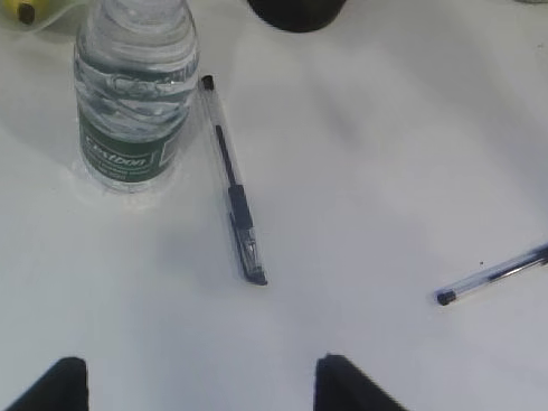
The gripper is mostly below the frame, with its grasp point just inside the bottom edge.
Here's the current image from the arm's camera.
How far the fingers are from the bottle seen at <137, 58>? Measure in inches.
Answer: roughly 6.4 inches
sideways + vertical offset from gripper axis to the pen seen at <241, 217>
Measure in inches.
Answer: right: 1.1 inches, down: 1.4 inches
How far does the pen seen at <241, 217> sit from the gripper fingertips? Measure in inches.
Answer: roughly 9.6 inches
